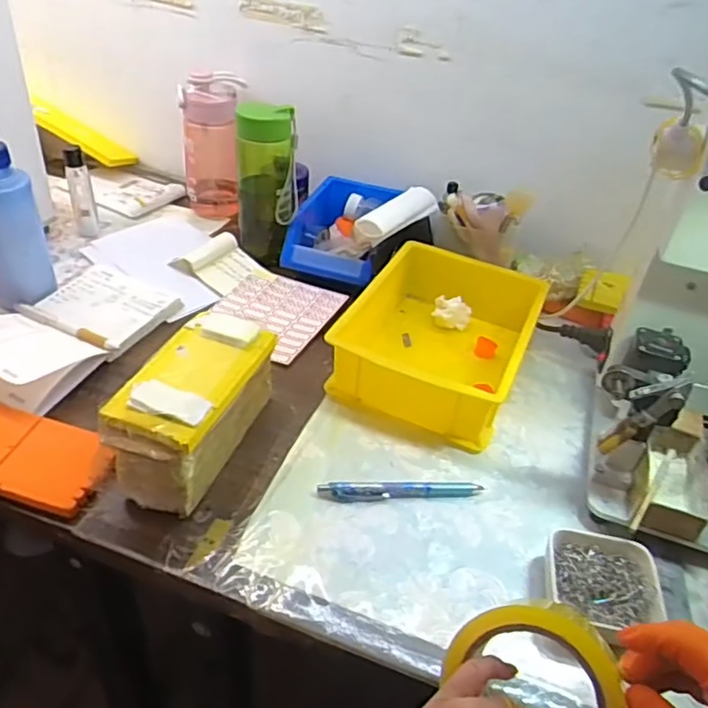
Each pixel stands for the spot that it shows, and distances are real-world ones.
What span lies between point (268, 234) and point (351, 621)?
1.643ft

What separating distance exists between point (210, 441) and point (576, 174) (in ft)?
1.736

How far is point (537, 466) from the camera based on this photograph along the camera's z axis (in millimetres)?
588

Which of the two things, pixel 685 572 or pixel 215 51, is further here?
pixel 215 51

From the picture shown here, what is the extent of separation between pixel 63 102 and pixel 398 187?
0.576 metres

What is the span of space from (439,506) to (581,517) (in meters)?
0.120

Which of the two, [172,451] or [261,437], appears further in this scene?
[261,437]

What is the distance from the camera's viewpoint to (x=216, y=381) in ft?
1.692

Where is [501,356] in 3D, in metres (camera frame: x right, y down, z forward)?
(0.157, 0.002, 0.671)

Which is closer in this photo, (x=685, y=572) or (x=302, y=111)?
(x=685, y=572)

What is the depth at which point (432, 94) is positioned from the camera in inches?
31.55

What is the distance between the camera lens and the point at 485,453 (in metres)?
0.592

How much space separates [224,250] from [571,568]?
1.796ft

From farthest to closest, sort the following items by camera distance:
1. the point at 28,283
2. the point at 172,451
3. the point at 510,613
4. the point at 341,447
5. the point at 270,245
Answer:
1. the point at 270,245
2. the point at 28,283
3. the point at 341,447
4. the point at 172,451
5. the point at 510,613

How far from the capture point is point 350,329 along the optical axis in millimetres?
617

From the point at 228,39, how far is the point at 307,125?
0.149m

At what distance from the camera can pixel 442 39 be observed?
0.772 metres

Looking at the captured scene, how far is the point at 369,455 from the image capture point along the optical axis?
1.890 feet

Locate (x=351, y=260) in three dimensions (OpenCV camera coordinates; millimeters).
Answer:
(-3, -113, 767)

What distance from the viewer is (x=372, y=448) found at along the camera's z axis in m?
0.584

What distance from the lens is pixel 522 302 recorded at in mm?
697

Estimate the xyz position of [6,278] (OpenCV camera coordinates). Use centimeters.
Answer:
(-37.8, -8.2, 68.6)

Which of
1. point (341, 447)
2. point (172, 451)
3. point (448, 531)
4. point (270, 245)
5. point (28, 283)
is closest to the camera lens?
point (172, 451)
